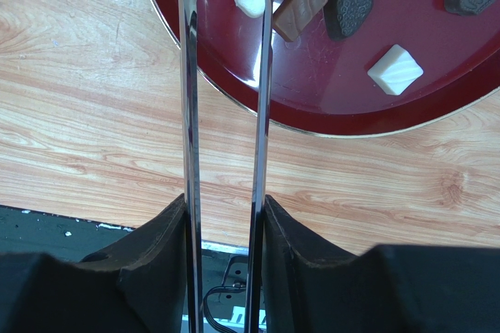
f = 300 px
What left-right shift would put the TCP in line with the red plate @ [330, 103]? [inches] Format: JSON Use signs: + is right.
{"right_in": 3.3}

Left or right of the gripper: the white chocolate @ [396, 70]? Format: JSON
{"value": "right"}

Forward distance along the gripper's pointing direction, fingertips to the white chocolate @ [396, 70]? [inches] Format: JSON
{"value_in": 4.1}

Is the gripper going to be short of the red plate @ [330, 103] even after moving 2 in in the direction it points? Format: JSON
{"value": true}

